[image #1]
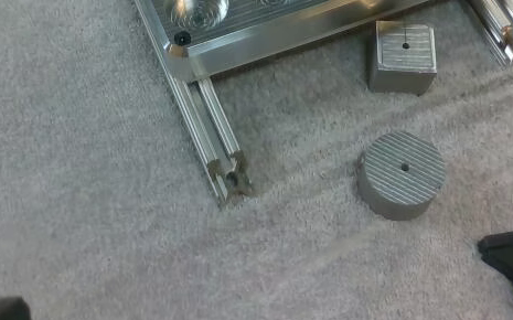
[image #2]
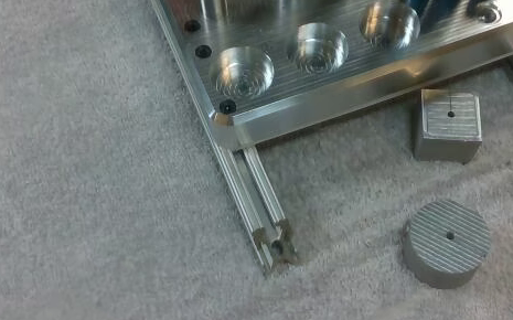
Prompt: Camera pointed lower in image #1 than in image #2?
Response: Yes.

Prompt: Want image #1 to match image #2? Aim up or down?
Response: Up.

